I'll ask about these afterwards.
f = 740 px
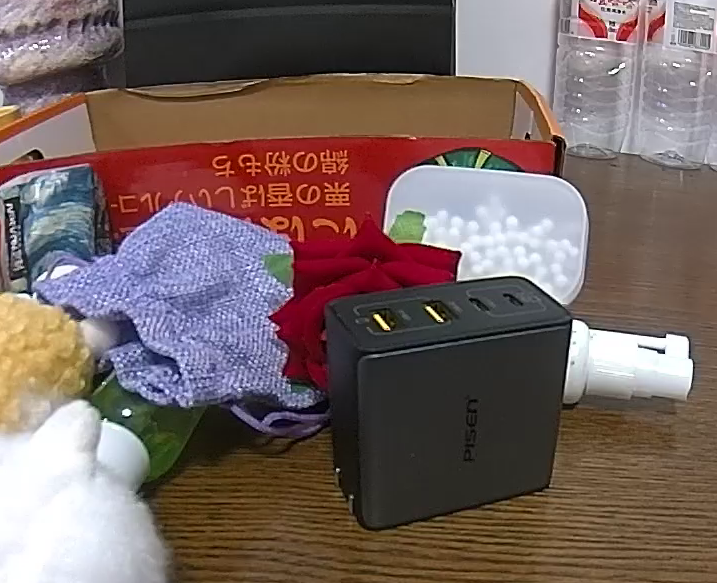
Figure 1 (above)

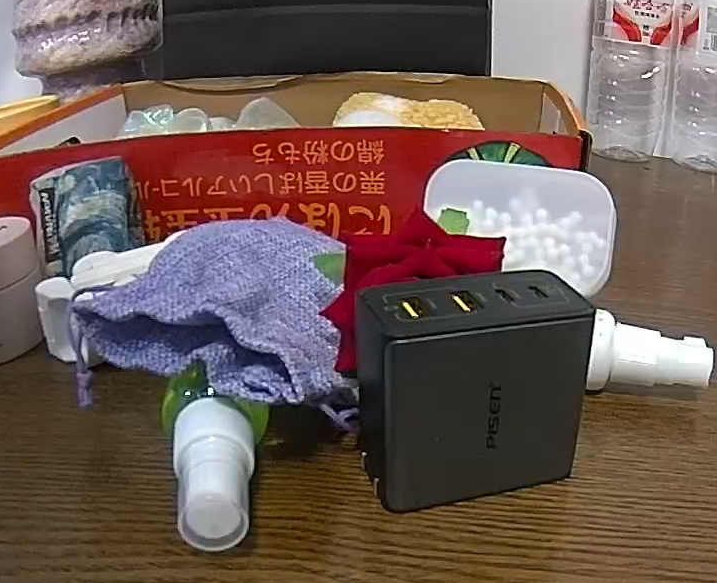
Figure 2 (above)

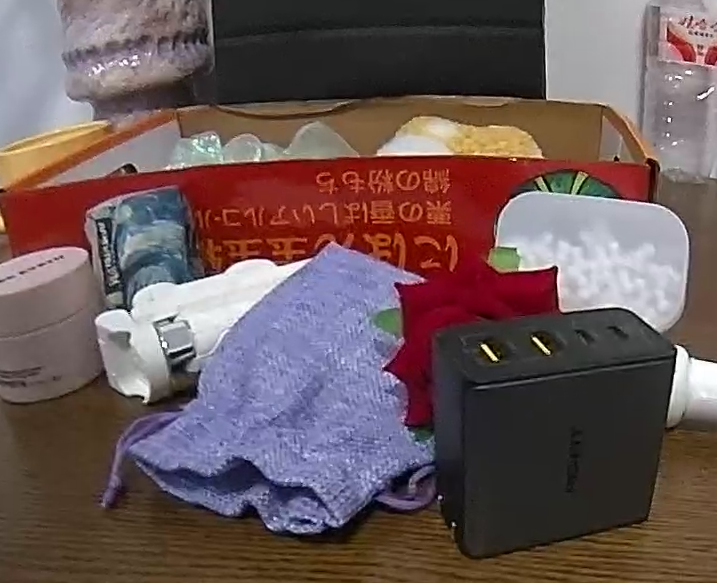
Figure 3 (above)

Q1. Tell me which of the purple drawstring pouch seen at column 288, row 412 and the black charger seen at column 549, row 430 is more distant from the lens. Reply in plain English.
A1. It's the purple drawstring pouch.

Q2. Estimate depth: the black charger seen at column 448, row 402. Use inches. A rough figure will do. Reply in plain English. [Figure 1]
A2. I'd say 7 inches.

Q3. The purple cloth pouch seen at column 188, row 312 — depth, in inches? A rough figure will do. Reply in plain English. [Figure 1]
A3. Roughly 9 inches from the viewpoint.

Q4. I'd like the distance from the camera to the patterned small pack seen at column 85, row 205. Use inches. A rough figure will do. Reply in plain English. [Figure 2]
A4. Maybe 12 inches.

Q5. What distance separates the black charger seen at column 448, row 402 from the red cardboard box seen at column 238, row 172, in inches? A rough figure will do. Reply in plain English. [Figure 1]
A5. I get 7 inches.

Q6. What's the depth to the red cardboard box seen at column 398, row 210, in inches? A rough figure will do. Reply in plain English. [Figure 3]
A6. Looks like 13 inches.

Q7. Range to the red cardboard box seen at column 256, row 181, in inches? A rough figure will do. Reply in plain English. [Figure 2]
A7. The red cardboard box seen at column 256, row 181 sits about 13 inches away.

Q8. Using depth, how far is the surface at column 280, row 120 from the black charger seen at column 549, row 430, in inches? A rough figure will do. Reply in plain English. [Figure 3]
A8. I'd say 17 inches.

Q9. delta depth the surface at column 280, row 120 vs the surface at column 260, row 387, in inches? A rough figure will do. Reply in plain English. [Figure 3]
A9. Something like 12 inches.

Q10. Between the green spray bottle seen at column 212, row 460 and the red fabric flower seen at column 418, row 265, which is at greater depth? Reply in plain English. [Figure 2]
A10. The red fabric flower lies farther out.

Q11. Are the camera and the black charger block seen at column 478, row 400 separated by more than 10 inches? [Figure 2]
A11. No

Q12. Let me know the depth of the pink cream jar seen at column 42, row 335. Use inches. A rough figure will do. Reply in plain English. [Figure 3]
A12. Its depth is about 11 inches.

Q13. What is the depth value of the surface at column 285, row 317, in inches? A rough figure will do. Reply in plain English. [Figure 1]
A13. I'd say 9 inches.

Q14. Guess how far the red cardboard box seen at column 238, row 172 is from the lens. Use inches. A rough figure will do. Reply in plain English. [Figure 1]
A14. Somewhere near 13 inches.

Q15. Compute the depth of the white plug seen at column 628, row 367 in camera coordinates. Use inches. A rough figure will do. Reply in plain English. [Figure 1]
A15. Roughly 9 inches.

